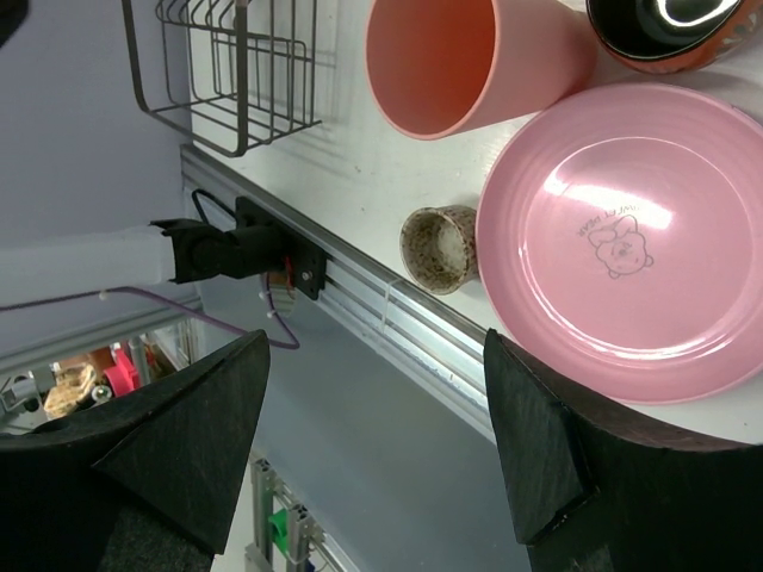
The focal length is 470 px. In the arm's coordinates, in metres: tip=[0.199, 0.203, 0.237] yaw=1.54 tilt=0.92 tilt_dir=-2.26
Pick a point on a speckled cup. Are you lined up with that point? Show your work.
Speckled cup: pixel (441, 248)
Where the gripper would land if lowered vertically: (644, 224)
Offset right in the picture ≈ -0.162 m
Offset up in the picture ≈ -0.050 m
Picture right, in the arm's axes = (cos(yaw), sin(yaw)) = (cos(1.54), sin(1.54)) = (0.031, 1.000)
Picture up, in the arm's axes = (-sin(yaw), cos(yaw)) = (-1.000, 0.031)
Move = offset right · picture right + offset up · picture up = -0.162 · (0.031, 1.000) + (-0.050) · (-1.000, 0.031) = (0.045, -0.164) m
Target = tip + move = (0.199, 0.203) + (0.045, -0.164) = (0.244, 0.039) m
Distance to move = √(0.045² + (-0.164)²) = 0.170 m
Lined up (within 0.02 m)? 0.170 ≥ 0.02, so no
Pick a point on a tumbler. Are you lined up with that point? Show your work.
Tumbler: pixel (447, 60)
Where the gripper would land if lowered vertically: (644, 224)
Offset right in the picture ≈ -0.102 m
Offset up in the picture ≈ 0.096 m
Picture right, in the arm's axes = (cos(yaw), sin(yaw)) = (cos(1.54), sin(1.54)) = (0.031, 1.000)
Picture up, in the arm's axes = (-sin(yaw), cos(yaw)) = (-1.000, 0.031)
Move = offset right · picture right + offset up · picture up = -0.102 · (0.031, 1.000) + 0.096 · (-1.000, 0.031) = (-0.099, -0.099) m
Target = tip + move = (0.199, 0.203) + (-0.099, -0.099) = (0.100, 0.104) m
Distance to move = √((-0.099)² + (-0.099)²) = 0.140 m
Lined up (within 0.02 m)? 0.140 ≥ 0.02, so no
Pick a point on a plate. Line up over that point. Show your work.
Plate: pixel (620, 238)
Where the gripper would land if lowered vertically: (644, 224)
Offset right in the picture ≈ -0.013 m
Offset up in the picture ≈ -0.012 m
Picture right, in the arm's axes = (cos(yaw), sin(yaw)) = (cos(1.54), sin(1.54)) = (0.031, 1.000)
Picture up, in the arm's axes = (-sin(yaw), cos(yaw)) = (-1.000, 0.031)
Move = offset right · picture right + offset up · picture up = -0.013 · (0.031, 1.000) + (-0.012) · (-1.000, 0.031) = (0.012, -0.013) m
Target = tip + move = (0.199, 0.203) + (0.012, -0.013) = (0.211, 0.190) m
Distance to move = √(0.012² + (-0.013)²) = 0.018 m
Lined up already (within 0.02 m)? 0.018 < 0.02, so yes
